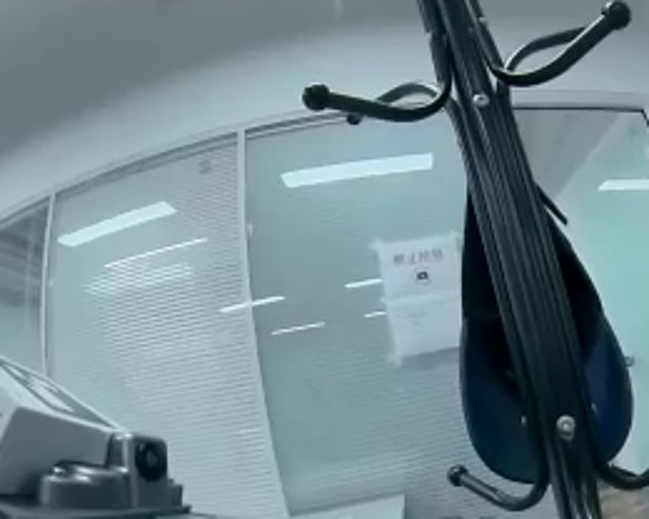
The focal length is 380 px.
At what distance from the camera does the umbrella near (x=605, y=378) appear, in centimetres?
The depth is 22 cm.

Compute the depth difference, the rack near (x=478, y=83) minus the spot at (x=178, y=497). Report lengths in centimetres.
Looks like 11 cm.

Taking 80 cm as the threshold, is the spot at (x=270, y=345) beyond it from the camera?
Yes

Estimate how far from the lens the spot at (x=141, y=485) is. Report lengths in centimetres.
The spot at (x=141, y=485) sits about 15 cm away.

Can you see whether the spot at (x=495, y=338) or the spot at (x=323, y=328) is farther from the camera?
The farther one is the spot at (x=323, y=328).

